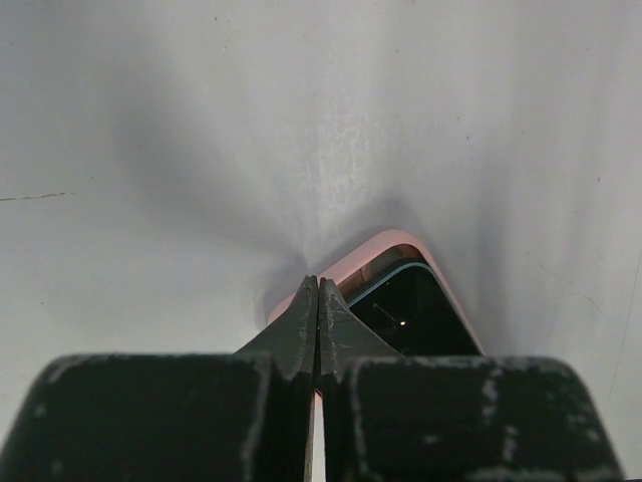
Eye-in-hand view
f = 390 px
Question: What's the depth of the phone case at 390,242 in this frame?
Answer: 16.3 cm

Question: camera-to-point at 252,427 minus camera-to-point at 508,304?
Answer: -16.7 cm

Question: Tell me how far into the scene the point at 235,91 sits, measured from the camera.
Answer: 13.1 cm

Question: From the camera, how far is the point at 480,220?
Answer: 17.7 cm

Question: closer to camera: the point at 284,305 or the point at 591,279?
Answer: The point at 284,305

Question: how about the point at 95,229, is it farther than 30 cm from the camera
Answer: No

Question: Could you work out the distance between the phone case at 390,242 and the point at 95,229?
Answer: 11.0 cm

